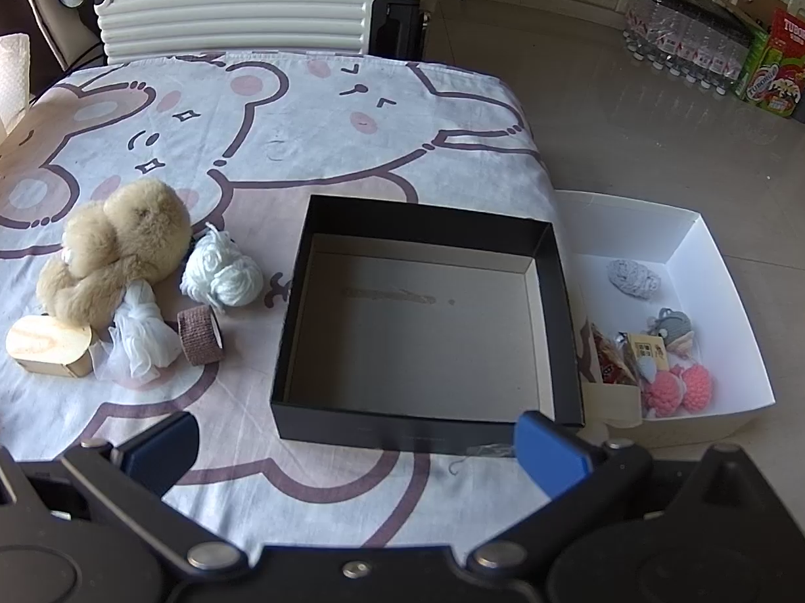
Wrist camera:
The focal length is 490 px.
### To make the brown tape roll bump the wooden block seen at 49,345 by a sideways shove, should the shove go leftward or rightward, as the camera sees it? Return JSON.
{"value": "leftward"}

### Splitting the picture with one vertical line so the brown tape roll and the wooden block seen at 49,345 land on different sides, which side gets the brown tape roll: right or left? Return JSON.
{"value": "right"}

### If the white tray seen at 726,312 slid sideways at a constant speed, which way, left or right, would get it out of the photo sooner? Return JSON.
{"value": "right"}

